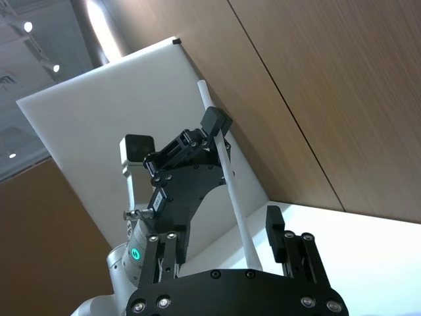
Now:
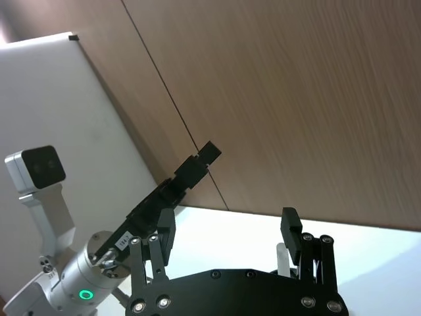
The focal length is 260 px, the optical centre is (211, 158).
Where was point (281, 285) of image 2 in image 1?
on the gripper
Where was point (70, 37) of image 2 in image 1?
[173, 41]
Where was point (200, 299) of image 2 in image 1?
on the gripper
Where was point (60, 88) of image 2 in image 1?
[167, 91]
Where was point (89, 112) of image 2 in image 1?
[193, 111]
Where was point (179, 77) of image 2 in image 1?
[288, 66]
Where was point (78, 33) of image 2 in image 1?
[181, 37]
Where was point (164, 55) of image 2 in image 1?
[271, 45]
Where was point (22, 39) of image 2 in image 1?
[134, 51]
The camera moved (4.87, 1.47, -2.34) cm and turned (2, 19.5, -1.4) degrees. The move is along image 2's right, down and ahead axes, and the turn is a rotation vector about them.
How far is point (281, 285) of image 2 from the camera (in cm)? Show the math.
In image 1: it moves with the camera, so can't triangulate
Depth by eye ≈ 11.6 cm
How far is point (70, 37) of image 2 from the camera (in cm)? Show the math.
In image 1: (173, 41)
Lens distortion: small
Corrected for the turn = (173, 41) rotated by (-2, -19.5, 1.4) degrees = (79, 37)
Parallax in x = 79 - 70 = 9 px, too small to triangulate
Depth by eye ≈ 82.2 cm
